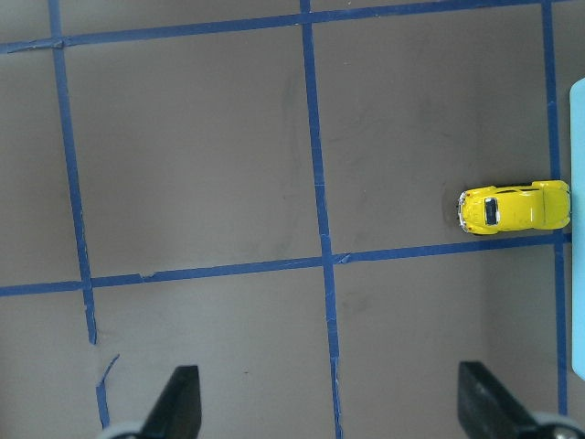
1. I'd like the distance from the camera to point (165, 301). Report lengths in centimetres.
43.1 cm.
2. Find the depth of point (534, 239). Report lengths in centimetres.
43.1 cm.
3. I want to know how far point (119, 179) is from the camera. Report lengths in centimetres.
41.9 cm.
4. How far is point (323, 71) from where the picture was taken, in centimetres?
41.3 cm.
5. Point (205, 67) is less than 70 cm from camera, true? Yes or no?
Yes.
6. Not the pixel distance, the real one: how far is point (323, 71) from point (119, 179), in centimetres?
22.8 cm.
